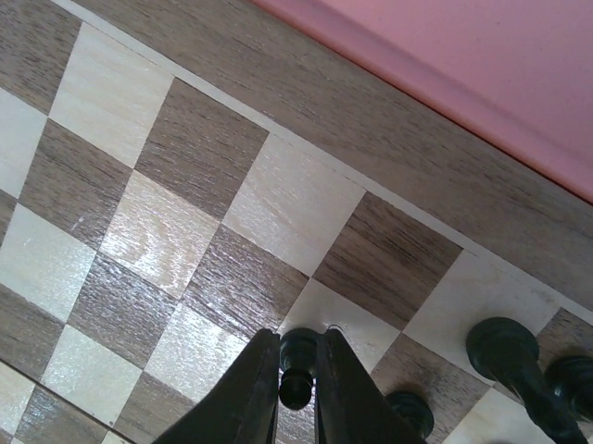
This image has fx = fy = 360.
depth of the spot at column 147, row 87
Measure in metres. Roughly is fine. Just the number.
0.10
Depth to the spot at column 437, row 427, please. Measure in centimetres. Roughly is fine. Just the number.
11
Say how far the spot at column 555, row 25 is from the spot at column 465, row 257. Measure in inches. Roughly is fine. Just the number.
3
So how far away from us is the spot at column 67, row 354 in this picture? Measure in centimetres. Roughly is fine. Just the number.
12
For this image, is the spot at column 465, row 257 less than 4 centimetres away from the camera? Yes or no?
No.
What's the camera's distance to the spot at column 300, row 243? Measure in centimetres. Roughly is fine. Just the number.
10
